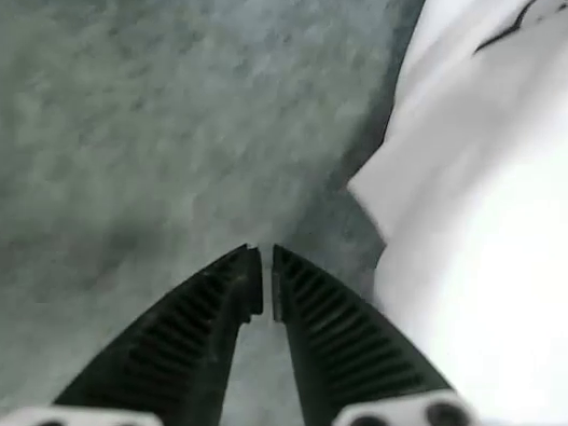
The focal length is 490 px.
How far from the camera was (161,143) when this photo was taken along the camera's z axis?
0.158 meters

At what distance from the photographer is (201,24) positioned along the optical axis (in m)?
0.143

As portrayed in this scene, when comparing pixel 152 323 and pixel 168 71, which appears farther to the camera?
pixel 168 71

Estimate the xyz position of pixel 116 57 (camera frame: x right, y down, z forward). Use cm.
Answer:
(-5.0, -4.6, 14.5)

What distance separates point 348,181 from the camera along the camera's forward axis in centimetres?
16.9

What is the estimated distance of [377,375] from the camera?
0.089m

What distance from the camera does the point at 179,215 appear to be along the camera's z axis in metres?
0.170

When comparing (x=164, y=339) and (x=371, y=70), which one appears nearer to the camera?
(x=164, y=339)

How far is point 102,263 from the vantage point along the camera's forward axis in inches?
6.91

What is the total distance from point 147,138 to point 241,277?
0.063 m

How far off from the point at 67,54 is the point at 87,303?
3.50 inches

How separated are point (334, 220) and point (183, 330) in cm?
8.6

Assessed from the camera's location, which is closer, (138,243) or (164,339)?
(164,339)

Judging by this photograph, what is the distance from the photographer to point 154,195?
0.166m

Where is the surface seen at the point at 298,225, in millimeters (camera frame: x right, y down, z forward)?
(5, 5, 175)

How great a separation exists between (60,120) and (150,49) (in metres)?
0.036

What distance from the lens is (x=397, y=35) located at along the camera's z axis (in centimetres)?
14.9
